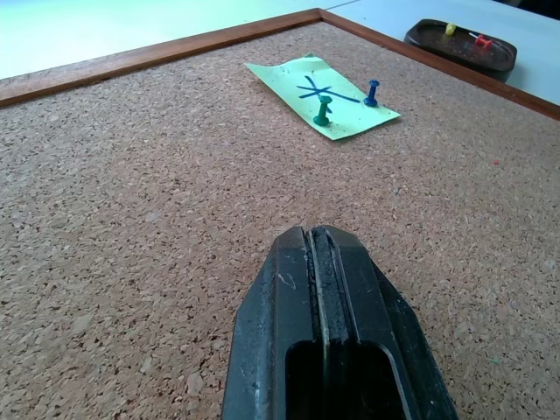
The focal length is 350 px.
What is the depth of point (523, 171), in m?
0.169
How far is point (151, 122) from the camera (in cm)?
15.3
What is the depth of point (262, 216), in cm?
12.4
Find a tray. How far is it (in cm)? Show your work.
Pixel: (438, 47)
Edge pixels: (413, 26), (514, 64)
Size in pixels = sqrt((514 - 413)**2 + (64 - 26)**2) = 108 px
True size ~ 9.0 cm
Depth = focal length * true size / size in pixels = 350 * 9.0 / 108 = 29.2 cm
